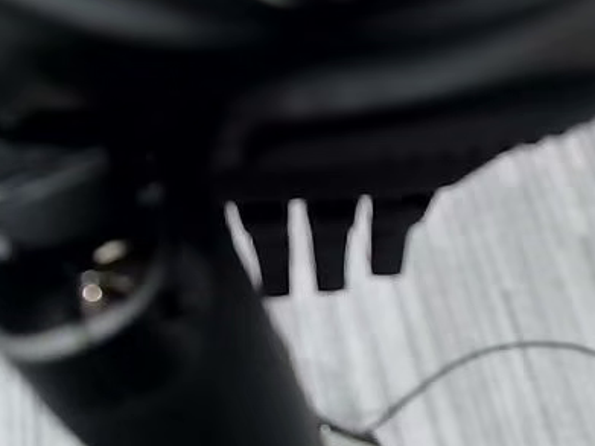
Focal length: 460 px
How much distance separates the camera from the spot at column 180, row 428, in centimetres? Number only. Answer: 8.5
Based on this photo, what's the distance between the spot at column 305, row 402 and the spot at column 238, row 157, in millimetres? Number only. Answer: 82
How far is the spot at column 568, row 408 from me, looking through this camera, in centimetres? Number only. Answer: 73.8
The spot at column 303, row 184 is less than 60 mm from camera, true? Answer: nope
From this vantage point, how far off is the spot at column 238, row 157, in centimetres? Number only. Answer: 6.9
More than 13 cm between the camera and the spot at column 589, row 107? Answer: nope
